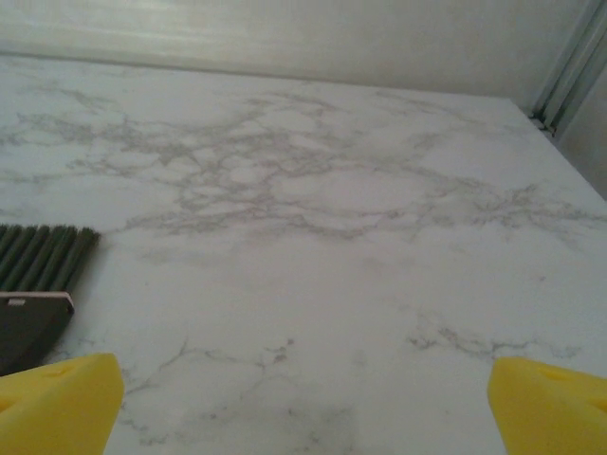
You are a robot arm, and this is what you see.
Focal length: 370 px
How far away from the viewer does the spot at pixel (18, 322) sit?
a: 7.8 cm
b: 37.3 cm
c: 17.1 cm
d: 81.5 cm
Answer: c
When you look at this picture and think about how far things are from the camera, which would you say is nearer, the spot at pixel (44, 234) or the spot at pixel (236, 409)?
a: the spot at pixel (236, 409)
b: the spot at pixel (44, 234)
Answer: a
is the camera less than 80 cm away from the spot at pixel (493, 107)
a: No
b: Yes
Answer: b
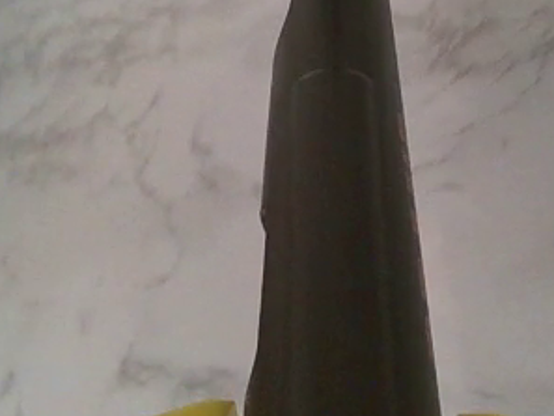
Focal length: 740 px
How far away from the viewer does the spot at pixel (55, 157) sit?
a: 71.9 cm
b: 41.6 cm
Answer: b
When you look at this picture and think about how far things are from the camera, which would you say is nearer, the spot at pixel (226, 66) or the spot at pixel (55, 185)?
a: the spot at pixel (55, 185)
b: the spot at pixel (226, 66)
Answer: b
is the camera less than 20 cm away from the spot at pixel (79, 284)
a: Yes
b: No
Answer: b
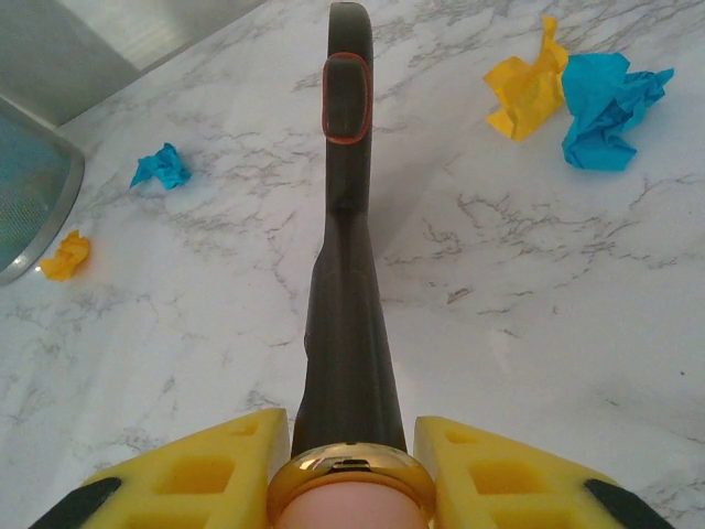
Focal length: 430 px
How far away from the viewer does the spot at pixel (272, 390) sit?
a: 27.1 cm
b: 56.5 cm
Answer: a
When you look at this picture and think about how far things are from the camera, which would you say is nearer, the spot at pixel (577, 183) or the spot at pixel (658, 471)?
a: the spot at pixel (658, 471)
b: the spot at pixel (577, 183)
Answer: a
is the camera less than 50 cm away from the spot at pixel (421, 258)
a: No
b: Yes
Answer: b
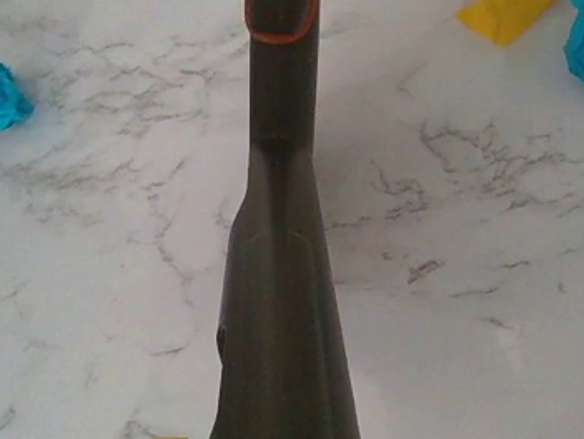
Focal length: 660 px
How far away from the viewer does the spot at pixel (45, 389) sit?
a: 65.0 cm
b: 131.9 cm
c: 32.1 cm
d: 267.7 cm
Answer: c
When you look at this picture and think about how far things are from the camera, which would you say is nearer, the spot at pixel (54, 288) or the spot at pixel (516, 295)?
a: the spot at pixel (54, 288)
b: the spot at pixel (516, 295)
Answer: b
is the camera less than 40 cm away from the spot at pixel (518, 436)
a: Yes
b: No
Answer: a
